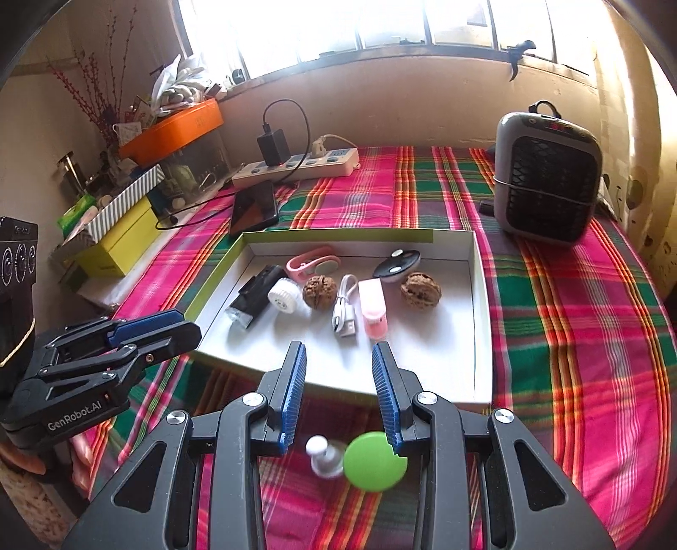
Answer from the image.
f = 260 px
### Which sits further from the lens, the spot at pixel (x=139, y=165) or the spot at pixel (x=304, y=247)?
The more distant is the spot at pixel (x=139, y=165).

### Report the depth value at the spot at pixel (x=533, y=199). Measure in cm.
Around 18.5 cm.

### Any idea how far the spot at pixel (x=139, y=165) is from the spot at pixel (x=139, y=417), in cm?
Around 56.4 cm.

